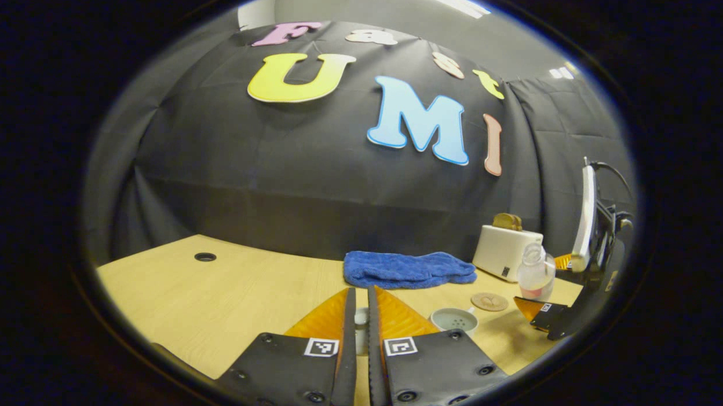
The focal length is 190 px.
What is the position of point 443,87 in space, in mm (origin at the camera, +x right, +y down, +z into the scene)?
(347, -559, 579)

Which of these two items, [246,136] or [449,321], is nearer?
[449,321]

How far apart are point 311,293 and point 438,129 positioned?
2.169 ft

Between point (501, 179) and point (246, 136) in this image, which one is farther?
point (501, 179)

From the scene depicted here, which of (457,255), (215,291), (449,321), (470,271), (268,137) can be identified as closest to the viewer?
(449,321)

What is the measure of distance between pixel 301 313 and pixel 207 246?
38.0 cm

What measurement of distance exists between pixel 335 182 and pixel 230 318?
0.437 meters

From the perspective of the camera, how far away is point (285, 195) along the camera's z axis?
0.478 metres

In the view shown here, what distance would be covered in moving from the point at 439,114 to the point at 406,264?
0.590 m

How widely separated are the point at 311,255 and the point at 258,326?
0.340 m

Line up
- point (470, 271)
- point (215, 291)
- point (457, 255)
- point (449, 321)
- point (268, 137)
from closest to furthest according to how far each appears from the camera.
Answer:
point (449, 321) < point (215, 291) < point (470, 271) < point (268, 137) < point (457, 255)

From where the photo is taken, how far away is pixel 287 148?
0.472 metres

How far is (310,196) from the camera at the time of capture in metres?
0.492

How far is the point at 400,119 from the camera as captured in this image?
0.537m

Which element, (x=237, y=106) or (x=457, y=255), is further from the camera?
(x=457, y=255)

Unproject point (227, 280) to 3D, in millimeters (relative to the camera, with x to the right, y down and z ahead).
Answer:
(-253, 165, 252)

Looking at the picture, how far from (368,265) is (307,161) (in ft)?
1.157

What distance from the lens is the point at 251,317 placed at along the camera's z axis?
0.577ft

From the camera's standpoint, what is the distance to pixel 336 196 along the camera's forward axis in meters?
0.505

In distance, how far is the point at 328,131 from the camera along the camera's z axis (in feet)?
1.622

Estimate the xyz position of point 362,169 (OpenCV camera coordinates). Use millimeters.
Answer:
(4, -107, 516)

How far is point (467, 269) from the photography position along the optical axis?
0.423 m

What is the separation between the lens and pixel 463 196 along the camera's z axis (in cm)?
58.5
